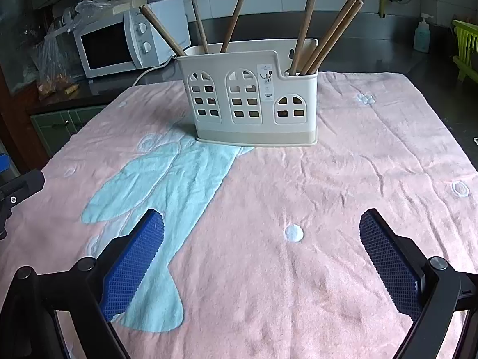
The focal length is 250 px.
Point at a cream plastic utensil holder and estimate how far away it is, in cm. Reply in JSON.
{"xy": [241, 104], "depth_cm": 34.6}
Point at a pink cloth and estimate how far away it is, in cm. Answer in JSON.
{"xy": [282, 317], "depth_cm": 17.6}
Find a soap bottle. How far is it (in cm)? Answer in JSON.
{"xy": [423, 35], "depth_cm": 78.9}
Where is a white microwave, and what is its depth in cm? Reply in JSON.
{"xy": [122, 41], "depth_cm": 81.2}
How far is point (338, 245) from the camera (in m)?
0.229
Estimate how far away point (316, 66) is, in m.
0.297
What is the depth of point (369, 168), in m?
0.309
